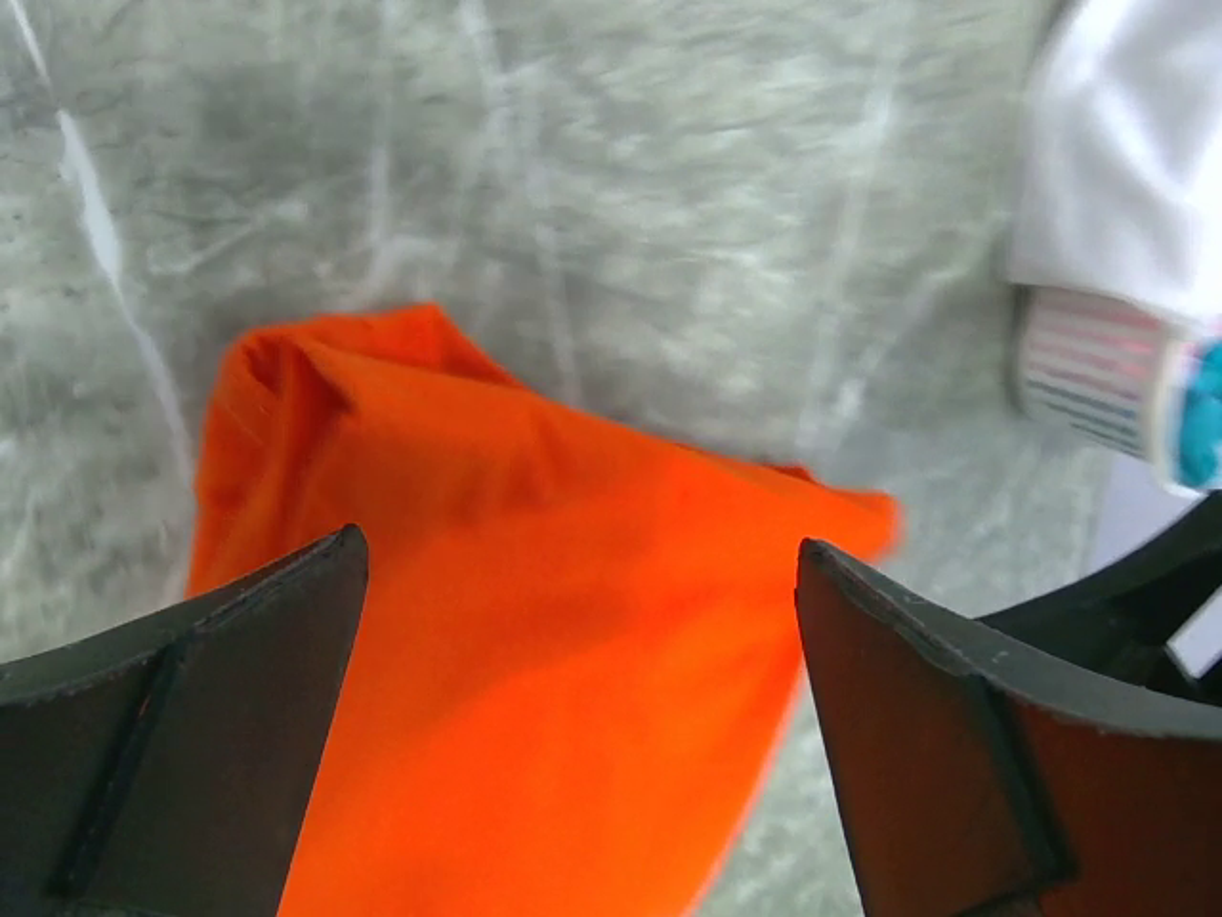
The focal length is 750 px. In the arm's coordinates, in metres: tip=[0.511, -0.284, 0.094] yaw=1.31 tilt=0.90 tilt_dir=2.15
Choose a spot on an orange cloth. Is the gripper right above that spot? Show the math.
Orange cloth: pixel (575, 669)
Where the gripper would land: (445, 486)
Offset right in the image ~ 0.042 m
Offset up in the image ~ -0.067 m
Image right, in the arm's axes = (cos(yaw), sin(yaw)) = (cos(1.31), sin(1.31)) = (0.258, 0.966)
Image up, in the arm's axes = (-sin(yaw), cos(yaw)) = (-0.966, 0.258)
Move = offset right * image right + offset up * image up = 0.042 * (0.258, 0.966) + (-0.067) * (-0.966, 0.258) = (0.076, 0.023) m
Target = tip + move = (0.511, -0.284) + (0.076, 0.023) = (0.587, -0.261) m
Distance to move = sqrt(0.076**2 + 0.023**2) = 0.079 m
Lined up (within 0.02 m)? 0.079 >= 0.02, so no
